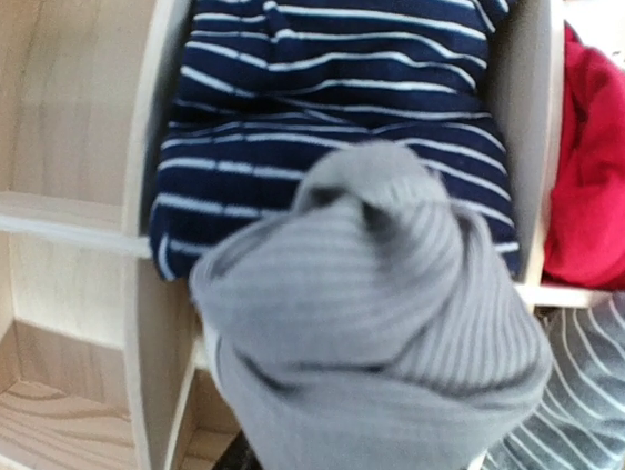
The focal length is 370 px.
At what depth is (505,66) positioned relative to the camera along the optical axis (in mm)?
83

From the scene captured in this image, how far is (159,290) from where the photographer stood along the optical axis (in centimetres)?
8.6

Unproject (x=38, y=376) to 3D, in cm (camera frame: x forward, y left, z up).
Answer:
(12.6, 12.1, -6.1)

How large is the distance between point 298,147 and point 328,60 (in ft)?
0.074

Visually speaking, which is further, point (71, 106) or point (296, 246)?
point (71, 106)

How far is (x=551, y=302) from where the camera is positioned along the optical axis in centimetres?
7.2

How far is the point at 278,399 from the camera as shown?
0.049 metres

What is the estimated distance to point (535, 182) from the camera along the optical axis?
0.232ft

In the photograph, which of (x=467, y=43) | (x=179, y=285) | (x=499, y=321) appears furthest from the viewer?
(x=179, y=285)

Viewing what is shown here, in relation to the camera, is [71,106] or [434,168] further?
[71,106]

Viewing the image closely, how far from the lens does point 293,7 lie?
2.44 inches

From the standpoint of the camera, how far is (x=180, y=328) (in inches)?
4.21

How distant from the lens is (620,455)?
64 millimetres

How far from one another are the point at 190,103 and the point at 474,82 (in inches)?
2.59

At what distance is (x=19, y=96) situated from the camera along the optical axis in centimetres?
11.1

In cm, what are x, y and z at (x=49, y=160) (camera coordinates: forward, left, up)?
(11.5, 9.9, 2.8)

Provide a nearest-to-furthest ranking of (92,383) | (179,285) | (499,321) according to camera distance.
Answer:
1. (499,321)
2. (179,285)
3. (92,383)

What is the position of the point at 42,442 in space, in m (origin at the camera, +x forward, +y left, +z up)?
(0.095, 0.097, -0.073)

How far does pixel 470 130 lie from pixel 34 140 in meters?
0.147

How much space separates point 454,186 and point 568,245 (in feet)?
0.091

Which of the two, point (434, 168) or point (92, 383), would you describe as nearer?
point (434, 168)

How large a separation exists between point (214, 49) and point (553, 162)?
7.3cm
